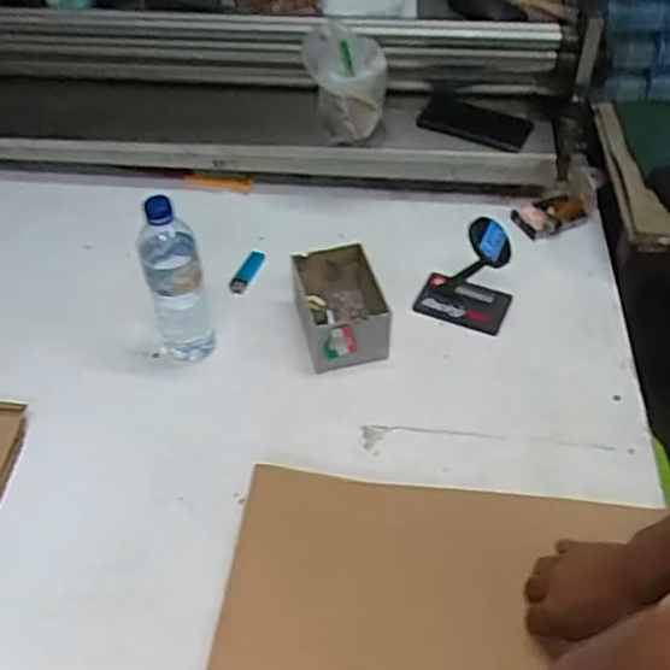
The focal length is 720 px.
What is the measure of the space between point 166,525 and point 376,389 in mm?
286

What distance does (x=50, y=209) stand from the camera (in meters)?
1.10

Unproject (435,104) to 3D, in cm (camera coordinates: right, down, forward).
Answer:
(14.7, -33.6, 104.6)

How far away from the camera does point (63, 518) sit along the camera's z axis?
0.75 meters

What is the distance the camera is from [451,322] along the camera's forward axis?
3.040ft

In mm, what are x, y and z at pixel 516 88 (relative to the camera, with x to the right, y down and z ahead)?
(257, -349, 1016)

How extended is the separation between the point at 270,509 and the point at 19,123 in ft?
2.81

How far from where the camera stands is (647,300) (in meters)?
0.90

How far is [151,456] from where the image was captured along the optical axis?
807 mm

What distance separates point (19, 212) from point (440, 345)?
665 mm

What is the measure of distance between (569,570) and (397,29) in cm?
76.2

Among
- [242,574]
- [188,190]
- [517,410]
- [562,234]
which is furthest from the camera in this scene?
[188,190]

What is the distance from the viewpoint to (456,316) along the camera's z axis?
93.3 cm

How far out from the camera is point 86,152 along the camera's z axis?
1.09 meters

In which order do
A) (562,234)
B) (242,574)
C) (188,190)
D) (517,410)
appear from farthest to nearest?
1. (188,190)
2. (562,234)
3. (517,410)
4. (242,574)

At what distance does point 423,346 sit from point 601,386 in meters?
0.22

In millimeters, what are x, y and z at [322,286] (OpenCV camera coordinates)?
(-17, -64, 948)

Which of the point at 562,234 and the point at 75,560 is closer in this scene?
the point at 75,560

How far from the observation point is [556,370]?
0.88m

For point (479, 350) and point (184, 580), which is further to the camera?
point (479, 350)

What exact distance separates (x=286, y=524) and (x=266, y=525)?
0.02m

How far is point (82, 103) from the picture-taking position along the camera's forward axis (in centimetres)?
119.3

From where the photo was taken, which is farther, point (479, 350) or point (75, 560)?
point (479, 350)
